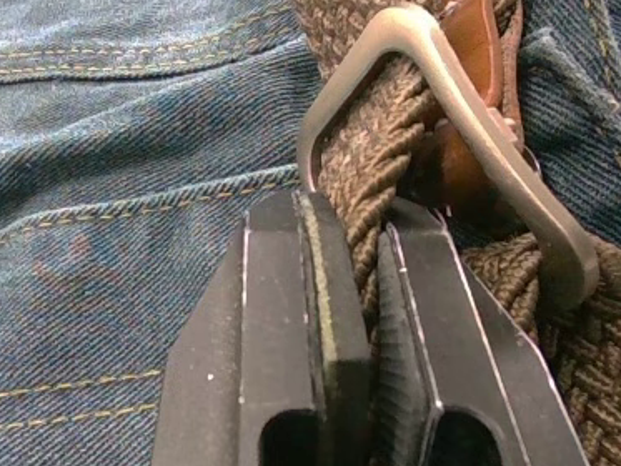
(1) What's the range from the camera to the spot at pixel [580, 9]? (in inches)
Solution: 5in
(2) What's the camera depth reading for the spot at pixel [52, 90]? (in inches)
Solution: 7in
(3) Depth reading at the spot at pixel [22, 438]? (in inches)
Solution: 5in
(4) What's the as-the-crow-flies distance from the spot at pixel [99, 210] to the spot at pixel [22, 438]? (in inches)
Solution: 2in
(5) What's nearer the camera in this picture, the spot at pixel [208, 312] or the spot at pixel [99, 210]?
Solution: the spot at pixel [208, 312]
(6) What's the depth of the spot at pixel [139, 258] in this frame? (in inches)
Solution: 6in
